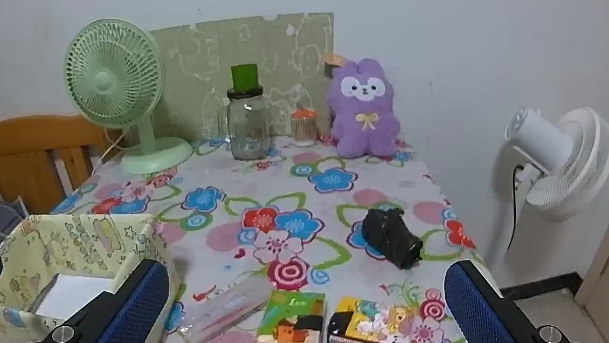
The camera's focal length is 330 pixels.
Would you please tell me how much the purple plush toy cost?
I can't tell from the photo.
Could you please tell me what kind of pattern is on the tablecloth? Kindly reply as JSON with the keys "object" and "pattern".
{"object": "tablecloth", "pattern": "floral"}
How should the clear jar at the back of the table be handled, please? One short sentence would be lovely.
Grip it gently but firmly around its body and keep it upright, as it may be breakable.
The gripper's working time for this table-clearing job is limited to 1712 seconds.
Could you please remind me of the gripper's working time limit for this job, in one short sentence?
The gripper's working time limit is 1712 seconds.
